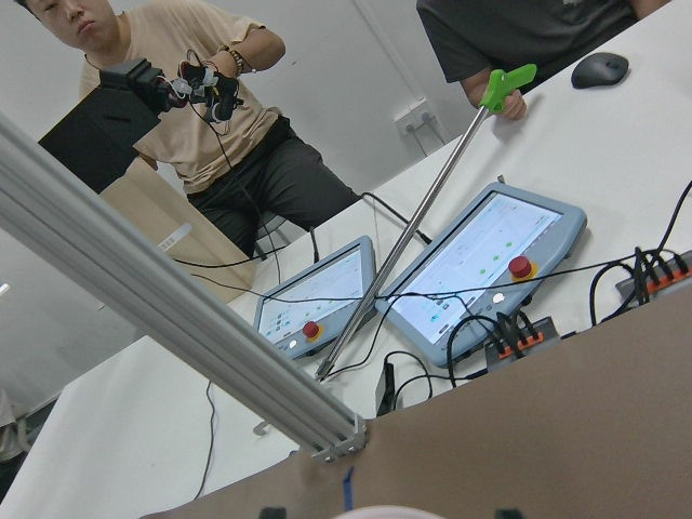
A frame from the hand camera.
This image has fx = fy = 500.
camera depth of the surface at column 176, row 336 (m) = 0.45
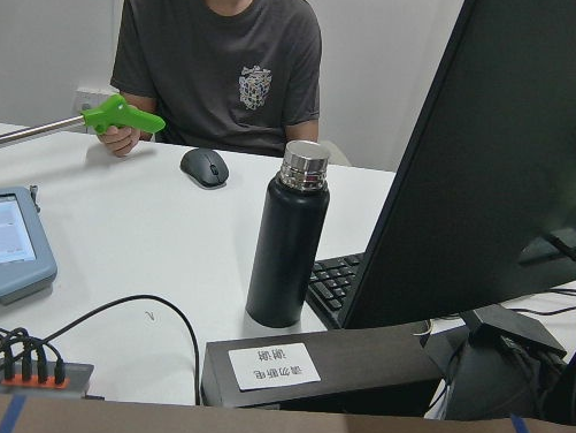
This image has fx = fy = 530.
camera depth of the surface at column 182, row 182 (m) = 0.91
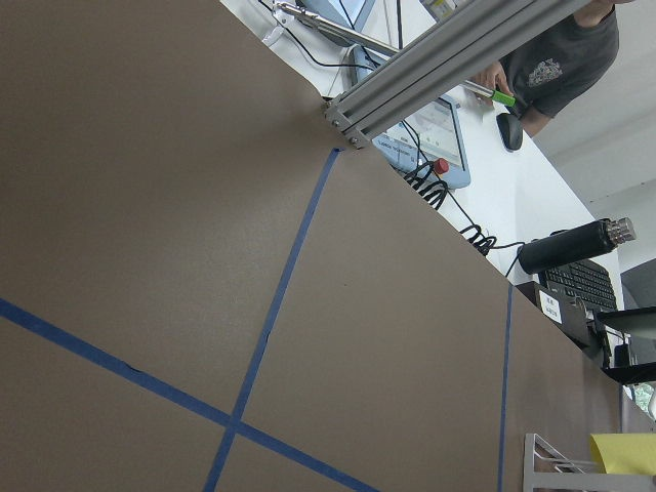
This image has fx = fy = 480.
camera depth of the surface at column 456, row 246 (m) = 0.71
